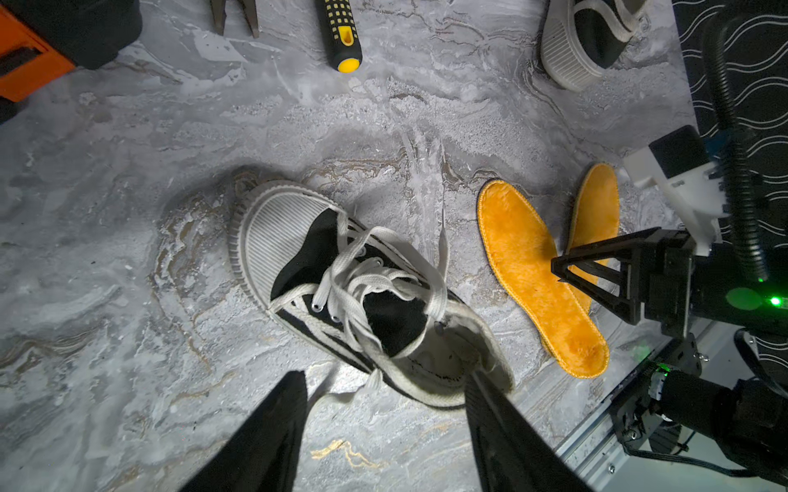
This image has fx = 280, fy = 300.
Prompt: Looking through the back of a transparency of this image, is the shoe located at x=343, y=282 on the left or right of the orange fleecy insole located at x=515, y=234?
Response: Right

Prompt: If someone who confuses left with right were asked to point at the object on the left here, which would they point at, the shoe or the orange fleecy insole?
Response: The orange fleecy insole

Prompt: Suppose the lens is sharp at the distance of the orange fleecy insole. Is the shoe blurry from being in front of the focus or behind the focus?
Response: In front of the focus

